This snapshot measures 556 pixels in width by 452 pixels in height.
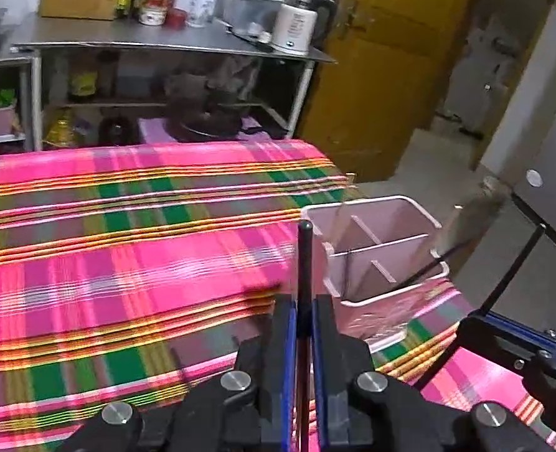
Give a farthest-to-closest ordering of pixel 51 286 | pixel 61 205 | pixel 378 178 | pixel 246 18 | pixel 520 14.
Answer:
pixel 520 14 > pixel 378 178 > pixel 246 18 > pixel 61 205 > pixel 51 286

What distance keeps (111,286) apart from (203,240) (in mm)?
139

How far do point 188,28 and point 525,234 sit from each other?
1.457 metres

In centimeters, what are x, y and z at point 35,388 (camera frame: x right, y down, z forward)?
(-22.2, 14.9, 27.4)

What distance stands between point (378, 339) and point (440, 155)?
296.7 centimetres

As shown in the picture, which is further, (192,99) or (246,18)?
(192,99)

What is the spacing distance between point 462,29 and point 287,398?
3.705 meters

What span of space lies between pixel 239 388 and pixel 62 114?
164.7cm

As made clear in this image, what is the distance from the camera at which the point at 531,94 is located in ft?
7.831

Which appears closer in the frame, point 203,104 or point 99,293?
point 99,293

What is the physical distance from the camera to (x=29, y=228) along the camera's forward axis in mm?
412

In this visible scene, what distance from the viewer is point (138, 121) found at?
4.907ft

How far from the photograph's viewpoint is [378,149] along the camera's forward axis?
211.0 cm

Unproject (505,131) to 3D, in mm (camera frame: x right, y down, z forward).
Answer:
(1861, -764, 2680)

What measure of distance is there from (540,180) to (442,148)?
90.72 inches

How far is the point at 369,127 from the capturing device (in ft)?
6.361

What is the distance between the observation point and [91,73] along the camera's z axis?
130.6cm

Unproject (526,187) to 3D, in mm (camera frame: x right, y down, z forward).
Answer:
(817, -121, 1068)

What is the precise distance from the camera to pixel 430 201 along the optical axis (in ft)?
7.510

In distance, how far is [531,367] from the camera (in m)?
0.137

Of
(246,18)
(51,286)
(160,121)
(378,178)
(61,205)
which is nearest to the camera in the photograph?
(51,286)

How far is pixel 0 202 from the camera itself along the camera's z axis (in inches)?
16.89

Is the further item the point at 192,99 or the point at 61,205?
the point at 192,99
